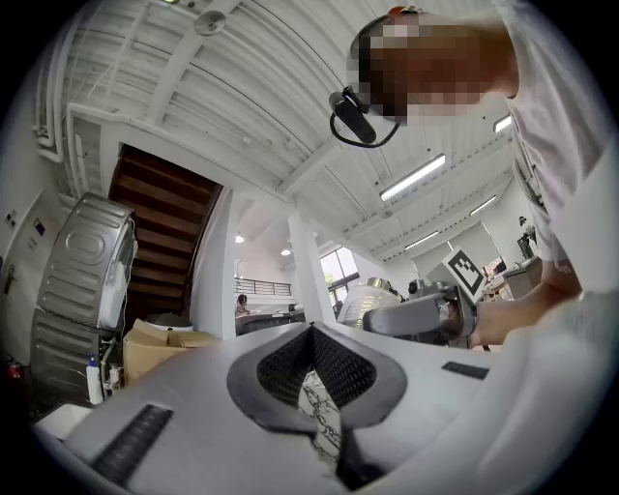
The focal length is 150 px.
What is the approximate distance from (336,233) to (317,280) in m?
1.516

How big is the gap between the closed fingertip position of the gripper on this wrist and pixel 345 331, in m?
0.027

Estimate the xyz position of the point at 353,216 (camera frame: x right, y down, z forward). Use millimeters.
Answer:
(893, -629, 2874)

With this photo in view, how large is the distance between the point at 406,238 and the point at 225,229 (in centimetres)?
476.0

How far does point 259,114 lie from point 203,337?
197.3 cm

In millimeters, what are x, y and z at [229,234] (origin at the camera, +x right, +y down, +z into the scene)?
(-745, -115, 1259)

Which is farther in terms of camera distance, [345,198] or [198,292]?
[345,198]

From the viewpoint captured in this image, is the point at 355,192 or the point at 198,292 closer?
the point at 198,292

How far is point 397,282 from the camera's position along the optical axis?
520.6 cm

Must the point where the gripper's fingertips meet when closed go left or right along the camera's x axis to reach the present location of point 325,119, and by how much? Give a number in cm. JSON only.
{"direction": "right", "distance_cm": 15.9}

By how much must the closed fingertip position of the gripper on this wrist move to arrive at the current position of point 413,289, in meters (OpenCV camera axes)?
(0.152, 0.013, 0.083)

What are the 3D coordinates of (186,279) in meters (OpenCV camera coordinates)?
(-1.844, 0.496, 1.774)

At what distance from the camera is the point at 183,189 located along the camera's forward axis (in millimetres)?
1335

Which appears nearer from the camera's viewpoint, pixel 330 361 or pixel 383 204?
pixel 330 361

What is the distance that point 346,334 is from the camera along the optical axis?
0.084 m

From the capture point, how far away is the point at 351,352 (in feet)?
0.221

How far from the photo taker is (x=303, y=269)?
5.522 feet

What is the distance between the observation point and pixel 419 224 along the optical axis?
12.365 ft

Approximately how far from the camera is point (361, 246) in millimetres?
3991

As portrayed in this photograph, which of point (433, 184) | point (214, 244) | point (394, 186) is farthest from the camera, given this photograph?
point (433, 184)

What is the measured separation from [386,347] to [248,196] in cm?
193.1

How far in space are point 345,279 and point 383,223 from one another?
373.0 centimetres

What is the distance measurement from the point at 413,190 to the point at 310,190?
6.924 feet

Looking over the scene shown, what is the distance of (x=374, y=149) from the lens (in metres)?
1.671

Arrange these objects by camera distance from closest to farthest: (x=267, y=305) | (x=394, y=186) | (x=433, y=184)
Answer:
1. (x=394, y=186)
2. (x=433, y=184)
3. (x=267, y=305)

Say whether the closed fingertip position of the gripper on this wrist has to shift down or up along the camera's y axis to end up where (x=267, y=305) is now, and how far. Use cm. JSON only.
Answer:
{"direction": "down", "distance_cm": 249.1}

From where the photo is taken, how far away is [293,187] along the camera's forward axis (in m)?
1.806
